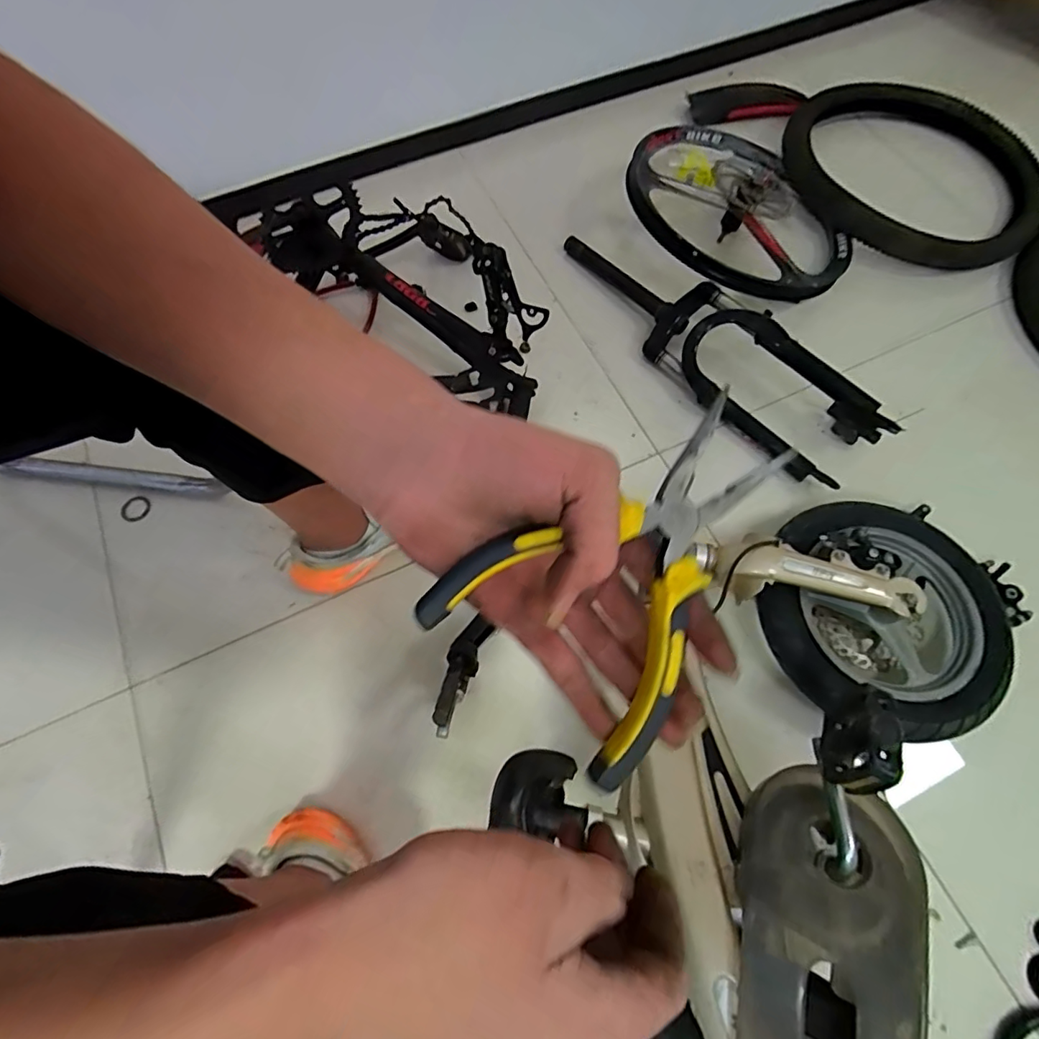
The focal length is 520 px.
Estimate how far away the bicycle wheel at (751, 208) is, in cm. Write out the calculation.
Endpoints: (633, 149), (841, 275)
Real size ~ 41.8 cm
Size in the image = sqrt((841 - 633)**2 + (275 - 149)**2) = 243 px
Distance = focal length * real size / size in the image = 520 * 41.8 / 243 = 89.4 cm
